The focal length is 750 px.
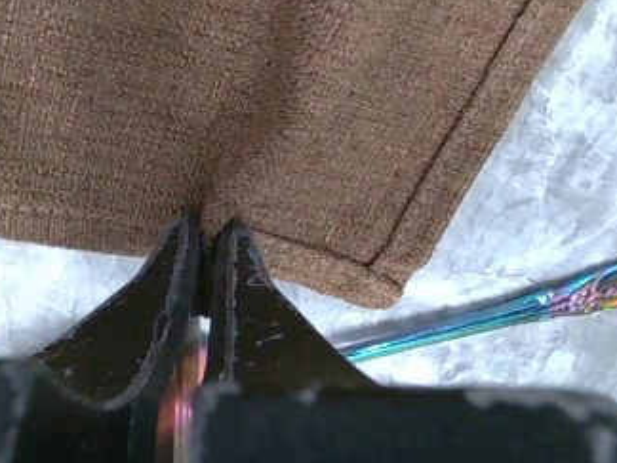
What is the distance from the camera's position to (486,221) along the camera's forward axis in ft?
0.56

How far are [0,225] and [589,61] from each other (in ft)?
0.40

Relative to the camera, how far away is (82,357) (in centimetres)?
8.0

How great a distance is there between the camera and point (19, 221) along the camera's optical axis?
0.14 metres

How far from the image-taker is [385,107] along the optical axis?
14.6cm

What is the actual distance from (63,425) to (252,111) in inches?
4.05

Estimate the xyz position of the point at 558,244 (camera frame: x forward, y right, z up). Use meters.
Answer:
(0.181, 0.058, -0.003)

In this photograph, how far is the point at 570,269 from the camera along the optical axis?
0.19 meters

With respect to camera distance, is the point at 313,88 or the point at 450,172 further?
the point at 450,172

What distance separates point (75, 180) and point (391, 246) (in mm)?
69

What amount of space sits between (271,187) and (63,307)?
0.05 m

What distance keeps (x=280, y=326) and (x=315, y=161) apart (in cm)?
6.2

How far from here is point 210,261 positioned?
12.8 cm

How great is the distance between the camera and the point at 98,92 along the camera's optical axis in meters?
0.13

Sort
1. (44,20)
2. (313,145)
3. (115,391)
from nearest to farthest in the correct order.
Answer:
(115,391) < (44,20) < (313,145)

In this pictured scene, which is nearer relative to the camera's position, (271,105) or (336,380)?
(336,380)

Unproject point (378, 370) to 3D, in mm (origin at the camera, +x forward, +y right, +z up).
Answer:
(195, 17, -35)

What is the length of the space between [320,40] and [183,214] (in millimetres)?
46

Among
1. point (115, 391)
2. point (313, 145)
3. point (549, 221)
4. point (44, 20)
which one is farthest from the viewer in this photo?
point (549, 221)

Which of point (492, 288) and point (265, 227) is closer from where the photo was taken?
point (265, 227)

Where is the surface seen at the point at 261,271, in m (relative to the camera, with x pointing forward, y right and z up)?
(0.114, -0.007, -0.006)

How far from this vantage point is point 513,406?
0.04 m

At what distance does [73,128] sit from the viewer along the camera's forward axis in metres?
0.13
